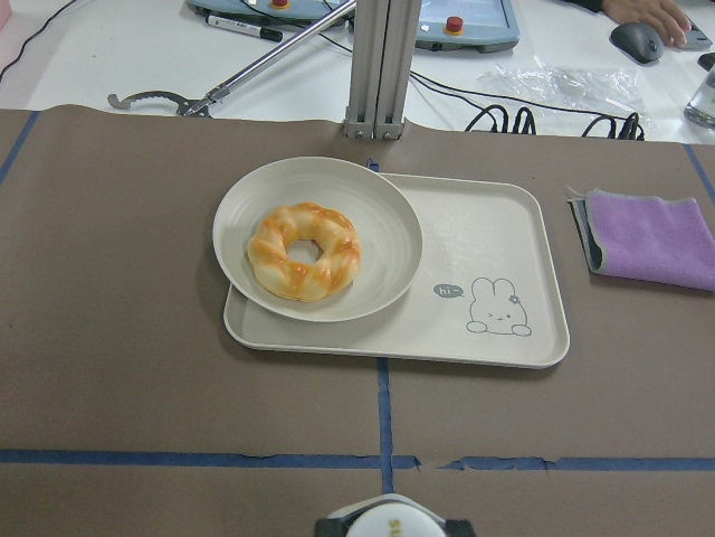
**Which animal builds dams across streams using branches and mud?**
The beaver

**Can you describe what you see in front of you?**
A table covered in brown paper with strips of blue tape holds a cream tray, a round plate with a ring-shaped bread on it, and a folded purple cloth. Behind it is a white surface with cables, a metal post, a computer mouse and someone's hand.

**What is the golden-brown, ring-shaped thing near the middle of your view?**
It looks like a ring-shaped bread or donut.

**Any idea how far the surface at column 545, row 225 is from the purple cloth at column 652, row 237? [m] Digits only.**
0.108

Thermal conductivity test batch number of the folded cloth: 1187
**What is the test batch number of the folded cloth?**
1187

